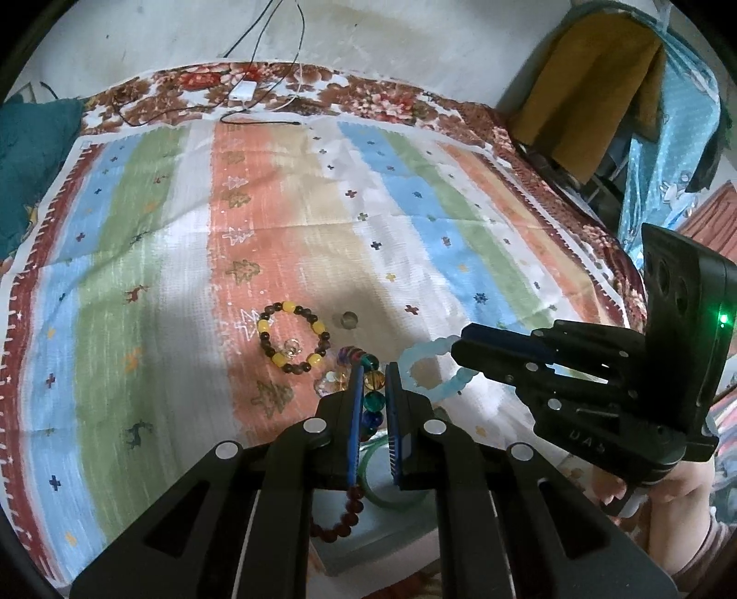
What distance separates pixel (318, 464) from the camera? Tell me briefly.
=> The depth of pixel (318, 464) is 2.6 inches.
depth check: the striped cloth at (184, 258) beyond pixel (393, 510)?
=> Yes
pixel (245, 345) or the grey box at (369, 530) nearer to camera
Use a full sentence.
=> In the comparison between pixel (245, 345) and the grey box at (369, 530), the closer to the camera is the grey box at (369, 530).
